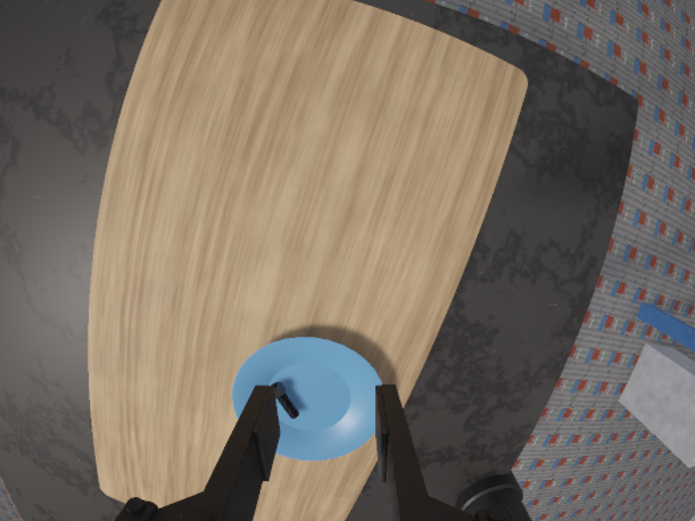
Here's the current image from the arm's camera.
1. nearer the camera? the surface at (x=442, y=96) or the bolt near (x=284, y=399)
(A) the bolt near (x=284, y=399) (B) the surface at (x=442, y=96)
B
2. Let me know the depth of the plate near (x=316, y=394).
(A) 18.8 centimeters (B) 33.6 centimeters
B
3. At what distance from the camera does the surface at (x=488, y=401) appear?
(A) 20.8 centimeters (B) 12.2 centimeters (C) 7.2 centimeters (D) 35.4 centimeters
D
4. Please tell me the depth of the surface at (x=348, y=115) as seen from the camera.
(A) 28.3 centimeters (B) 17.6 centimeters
A
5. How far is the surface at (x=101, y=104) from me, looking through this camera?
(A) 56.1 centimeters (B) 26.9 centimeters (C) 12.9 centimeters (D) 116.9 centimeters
B
